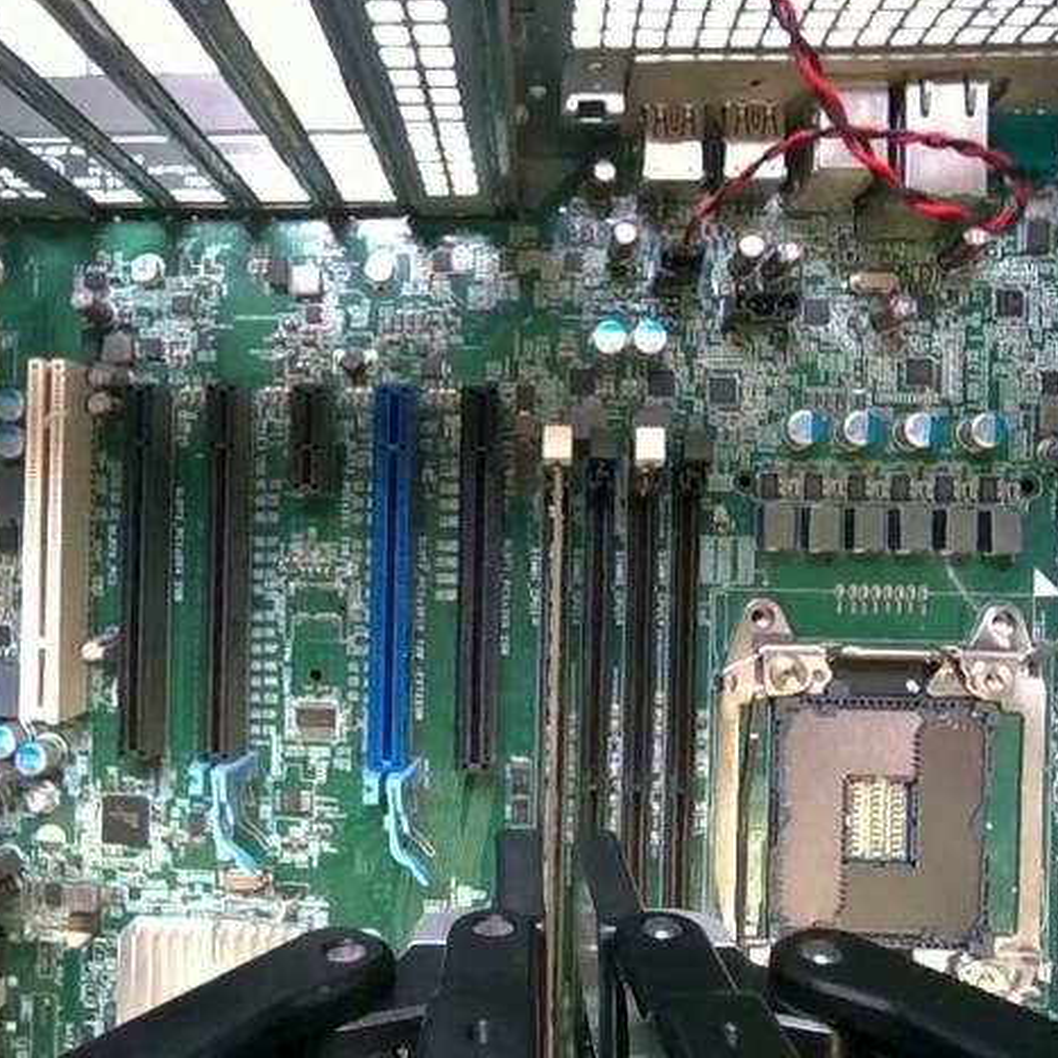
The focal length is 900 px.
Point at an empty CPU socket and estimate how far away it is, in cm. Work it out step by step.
Position in the image: (880, 814)
Edge pixels: (775, 807), (981, 821)
Apparent span = sqrt((981 - 775)^2 + (821 - 807)^2) = 206 px
Physical span ≈ 4.8 cm
Depth = focal length * physical span / apparent span = 900 * 4.8 / 206 = 21.0 cm
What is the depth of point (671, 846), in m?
0.212
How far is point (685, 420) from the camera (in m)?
0.214
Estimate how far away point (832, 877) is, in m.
0.209
